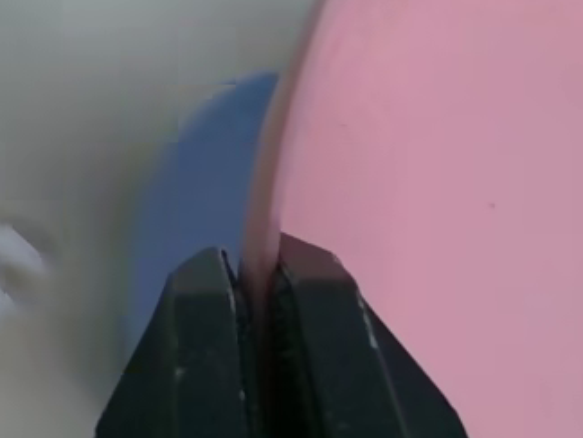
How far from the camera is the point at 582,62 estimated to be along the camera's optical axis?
17.9cm

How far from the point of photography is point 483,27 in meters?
0.16

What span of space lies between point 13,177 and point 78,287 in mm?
40

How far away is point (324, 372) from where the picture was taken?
0.07 metres

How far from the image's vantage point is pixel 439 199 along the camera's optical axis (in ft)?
0.46

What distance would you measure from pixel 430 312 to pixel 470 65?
0.173 feet

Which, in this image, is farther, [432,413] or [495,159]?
[495,159]

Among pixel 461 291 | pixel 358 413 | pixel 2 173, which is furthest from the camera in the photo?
pixel 2 173

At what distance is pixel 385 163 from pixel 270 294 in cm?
5.9

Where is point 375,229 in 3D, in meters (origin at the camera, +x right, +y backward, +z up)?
(0.014, -0.128, -0.002)

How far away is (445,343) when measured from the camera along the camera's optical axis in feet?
0.45

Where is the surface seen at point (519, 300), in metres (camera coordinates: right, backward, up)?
(0.045, -0.153, -0.017)

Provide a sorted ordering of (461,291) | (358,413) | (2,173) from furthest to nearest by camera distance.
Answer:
1. (2,173)
2. (461,291)
3. (358,413)

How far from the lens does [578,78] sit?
17.8 centimetres

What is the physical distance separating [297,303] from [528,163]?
10.2 centimetres

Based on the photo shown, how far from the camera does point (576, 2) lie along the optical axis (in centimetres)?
17.6

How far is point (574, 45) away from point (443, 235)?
6.8cm

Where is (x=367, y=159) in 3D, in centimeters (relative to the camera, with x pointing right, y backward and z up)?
(1.3, -13.1, 1.1)

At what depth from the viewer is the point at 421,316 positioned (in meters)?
0.13

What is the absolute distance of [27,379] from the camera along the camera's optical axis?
0.592 ft

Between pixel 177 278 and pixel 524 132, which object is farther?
pixel 524 132

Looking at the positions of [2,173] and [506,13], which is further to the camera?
[2,173]
